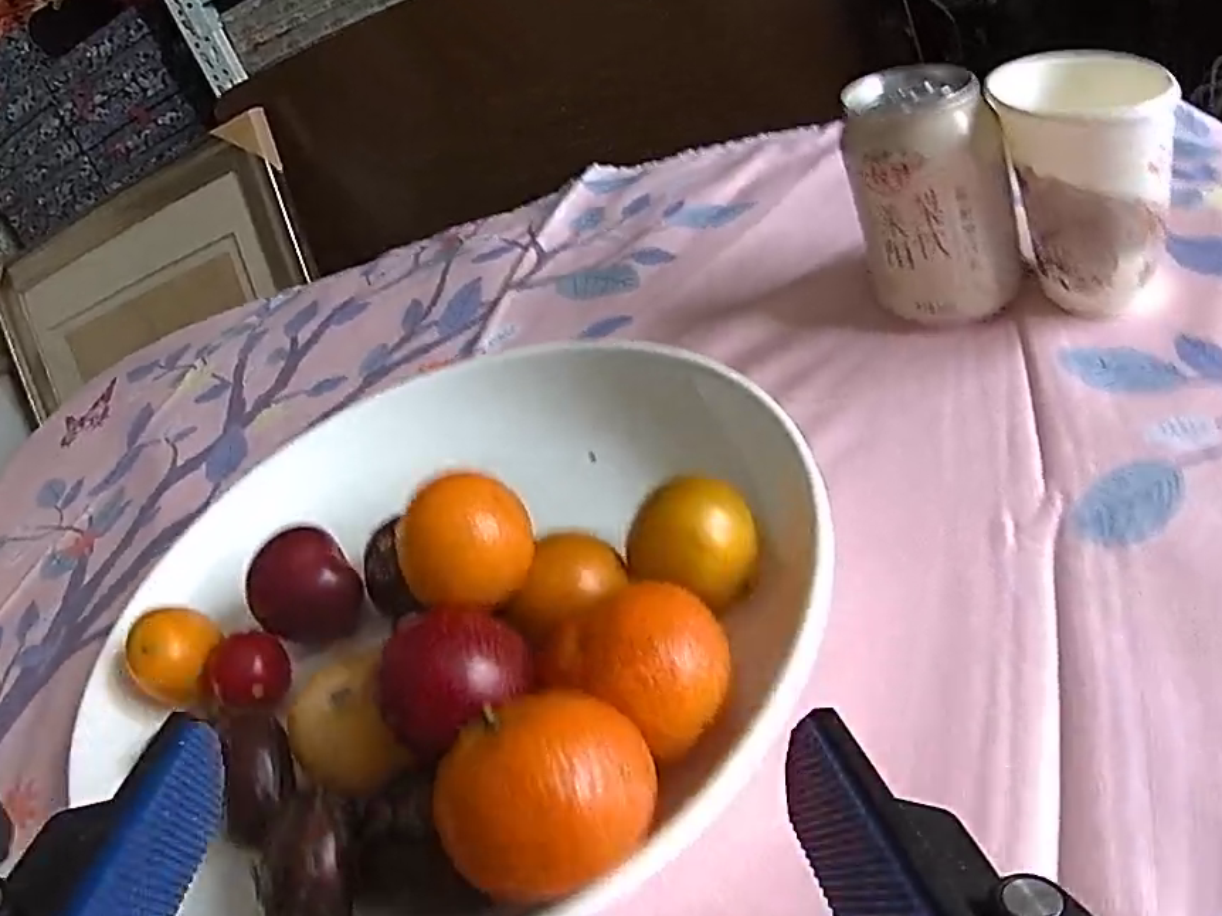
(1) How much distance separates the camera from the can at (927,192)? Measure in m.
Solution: 0.270 m.
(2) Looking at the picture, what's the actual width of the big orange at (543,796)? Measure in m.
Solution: Something like 0.045 m.
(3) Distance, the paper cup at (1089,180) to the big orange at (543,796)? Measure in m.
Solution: The distance is about 0.258 m.
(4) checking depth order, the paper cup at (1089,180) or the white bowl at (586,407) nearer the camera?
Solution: Closer: the paper cup
